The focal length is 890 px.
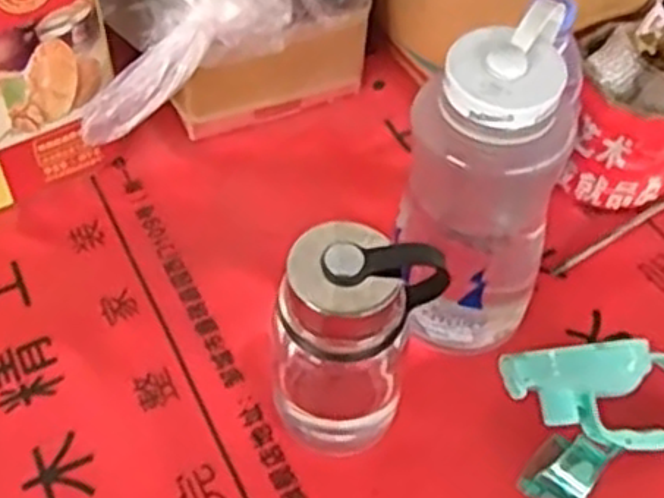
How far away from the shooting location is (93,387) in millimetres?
659

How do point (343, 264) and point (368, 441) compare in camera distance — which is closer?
point (343, 264)

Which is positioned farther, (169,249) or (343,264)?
(169,249)

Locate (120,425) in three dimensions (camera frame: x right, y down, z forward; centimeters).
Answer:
(-15.2, 12.7, 64.1)

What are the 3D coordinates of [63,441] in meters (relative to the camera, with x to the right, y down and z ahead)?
(-0.192, 0.138, 0.634)

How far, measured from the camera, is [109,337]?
0.683 m

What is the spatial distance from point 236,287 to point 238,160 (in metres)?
0.135

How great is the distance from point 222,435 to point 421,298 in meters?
0.189

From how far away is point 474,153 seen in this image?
1.791 ft

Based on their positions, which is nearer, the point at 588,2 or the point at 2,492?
the point at 2,492

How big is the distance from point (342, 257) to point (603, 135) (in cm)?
28.6

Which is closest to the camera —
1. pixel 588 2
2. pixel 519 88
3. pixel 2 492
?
pixel 519 88

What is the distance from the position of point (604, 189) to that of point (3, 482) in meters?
0.519

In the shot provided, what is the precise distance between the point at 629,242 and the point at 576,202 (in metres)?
0.051

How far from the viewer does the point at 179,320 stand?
0.698 m

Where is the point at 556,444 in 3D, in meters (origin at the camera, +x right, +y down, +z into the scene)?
(0.142, 0.125, 0.616)

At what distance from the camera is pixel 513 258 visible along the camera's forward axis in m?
0.622

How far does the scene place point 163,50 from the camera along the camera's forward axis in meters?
0.677

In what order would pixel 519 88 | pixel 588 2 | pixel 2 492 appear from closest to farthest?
1. pixel 519 88
2. pixel 2 492
3. pixel 588 2

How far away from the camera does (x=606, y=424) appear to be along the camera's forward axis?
625mm

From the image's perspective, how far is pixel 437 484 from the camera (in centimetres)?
62.4

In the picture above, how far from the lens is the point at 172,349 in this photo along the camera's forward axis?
680mm

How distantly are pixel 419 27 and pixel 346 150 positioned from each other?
12.8 centimetres
